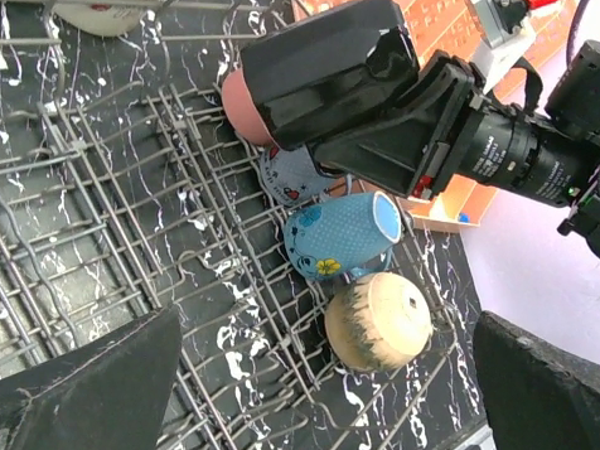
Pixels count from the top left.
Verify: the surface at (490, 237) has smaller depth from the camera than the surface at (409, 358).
no
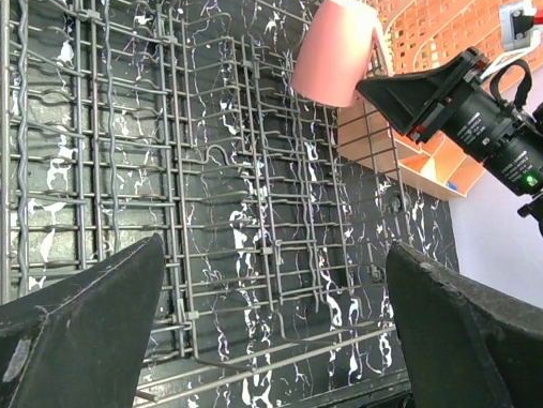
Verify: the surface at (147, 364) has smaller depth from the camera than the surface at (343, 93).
yes
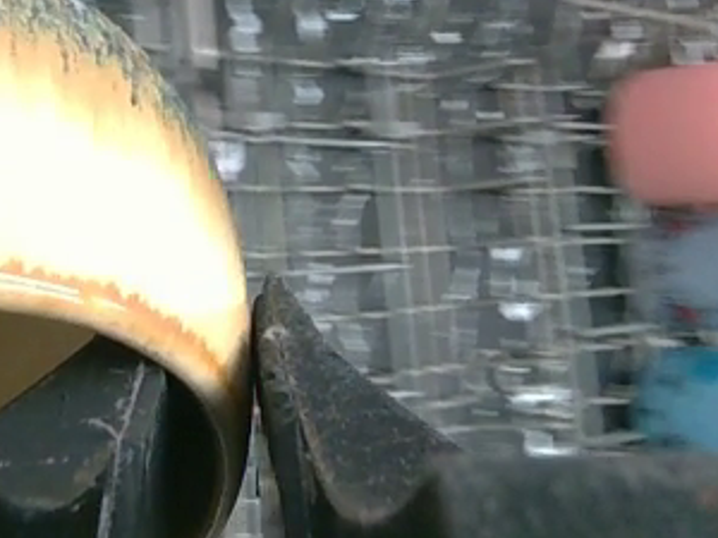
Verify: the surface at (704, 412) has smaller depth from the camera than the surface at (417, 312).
no
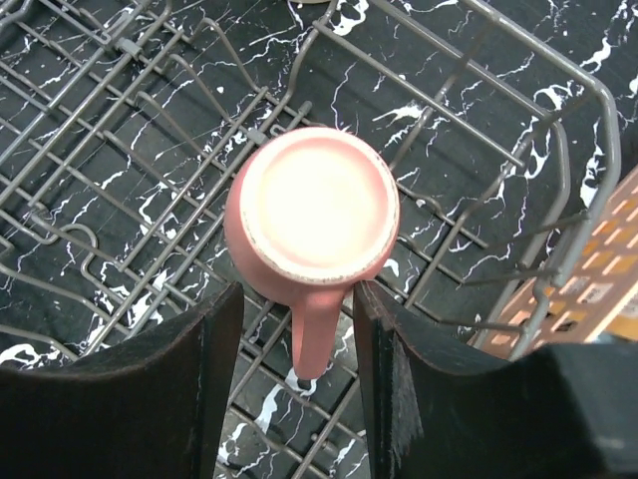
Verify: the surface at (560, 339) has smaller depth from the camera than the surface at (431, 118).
yes
